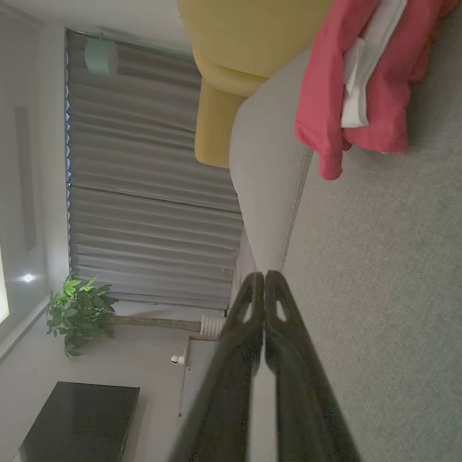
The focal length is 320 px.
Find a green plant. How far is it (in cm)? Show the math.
Pixel: (79, 307)
Edge pixels: (76, 355), (82, 286)
Size in pixels = sqrt((82 - 76)^2 + (355 - 286)^2) = 69 px
Physical size: about 70.4 cm
Distance from the camera = focal length * physical size / size in pixels = 320 * 70.4 / 69 = 326.5 cm
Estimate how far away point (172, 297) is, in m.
4.24
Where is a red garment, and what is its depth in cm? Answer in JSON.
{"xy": [405, 58], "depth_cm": 16.9}
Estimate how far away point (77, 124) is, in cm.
326.4
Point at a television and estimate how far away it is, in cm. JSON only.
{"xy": [77, 434], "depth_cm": 234.2}
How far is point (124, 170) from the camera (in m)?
3.51
